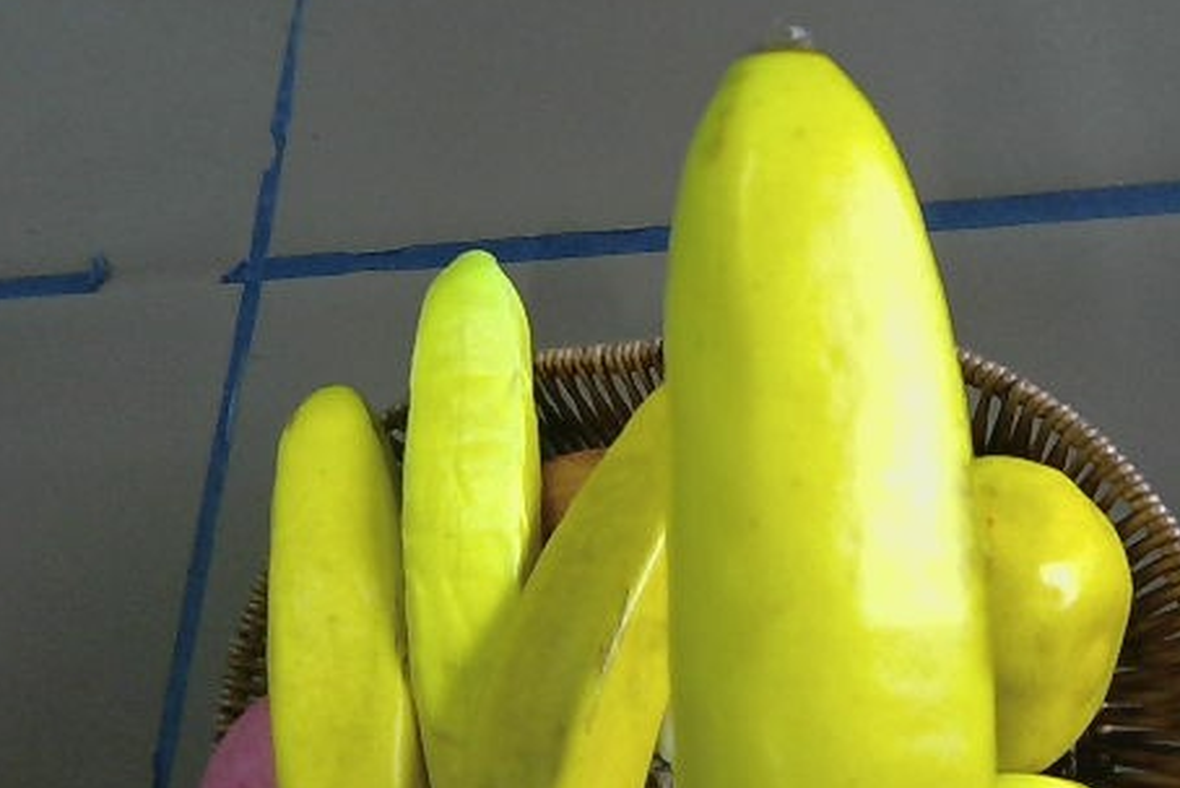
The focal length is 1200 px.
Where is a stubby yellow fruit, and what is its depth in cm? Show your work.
Pixel: (1059, 576)
Endpoints: (1046, 466), (1070, 743)
Span in pixels = sqrt((1070 - 1046)^2 + (743 - 466)^2) = 278 px
True span: about 6.6 cm
Depth = focal length * true span / span in pixels = 1200 * 6.6 / 278 = 28.5 cm
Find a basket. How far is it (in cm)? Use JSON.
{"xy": [1170, 745], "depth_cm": 30.1}
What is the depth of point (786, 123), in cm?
16.2
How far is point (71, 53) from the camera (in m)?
0.588
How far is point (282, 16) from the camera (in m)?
0.536
